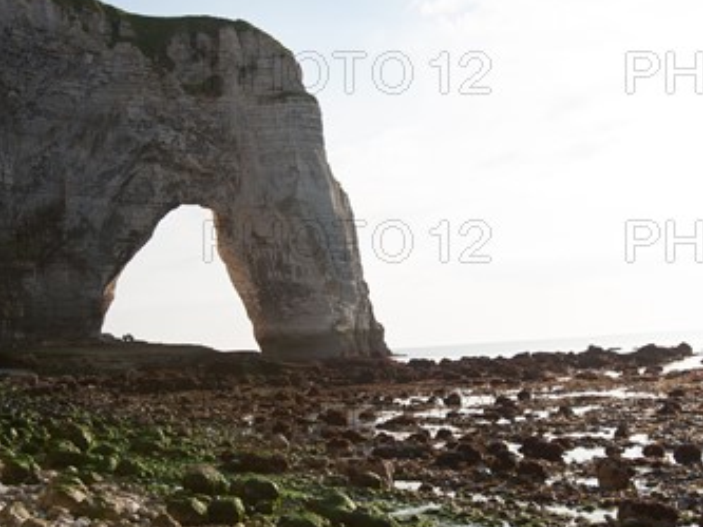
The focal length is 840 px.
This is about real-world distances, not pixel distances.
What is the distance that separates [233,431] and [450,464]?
812 cm

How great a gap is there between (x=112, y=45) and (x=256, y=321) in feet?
67.3

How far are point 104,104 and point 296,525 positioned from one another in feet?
157

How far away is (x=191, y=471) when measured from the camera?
48.4ft

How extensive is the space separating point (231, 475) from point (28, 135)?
40788mm

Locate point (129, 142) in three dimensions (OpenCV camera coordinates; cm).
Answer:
(-1392, -762, 5447)

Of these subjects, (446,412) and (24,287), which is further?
(24,287)

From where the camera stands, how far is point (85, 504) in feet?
39.6

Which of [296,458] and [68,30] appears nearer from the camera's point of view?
[296,458]

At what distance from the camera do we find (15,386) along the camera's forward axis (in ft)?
114

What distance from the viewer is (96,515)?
1191cm

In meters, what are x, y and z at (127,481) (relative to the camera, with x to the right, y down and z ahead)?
(-4.10, 4.03, 15.59)

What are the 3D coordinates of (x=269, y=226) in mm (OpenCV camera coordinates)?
(-5542, -2479, 57744)

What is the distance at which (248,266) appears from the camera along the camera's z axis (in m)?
58.2

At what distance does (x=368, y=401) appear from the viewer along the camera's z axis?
3498cm

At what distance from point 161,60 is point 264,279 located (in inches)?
630

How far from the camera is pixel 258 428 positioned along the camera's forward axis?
2493 centimetres

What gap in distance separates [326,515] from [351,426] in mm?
13786

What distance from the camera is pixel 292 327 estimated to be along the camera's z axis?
2308 inches

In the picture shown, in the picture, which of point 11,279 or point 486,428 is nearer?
point 486,428

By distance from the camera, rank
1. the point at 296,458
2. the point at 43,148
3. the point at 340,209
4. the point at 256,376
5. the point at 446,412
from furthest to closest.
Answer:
the point at 340,209
the point at 43,148
the point at 256,376
the point at 446,412
the point at 296,458

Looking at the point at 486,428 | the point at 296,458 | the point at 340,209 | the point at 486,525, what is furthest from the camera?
the point at 340,209

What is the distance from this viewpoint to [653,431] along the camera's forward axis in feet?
78.5
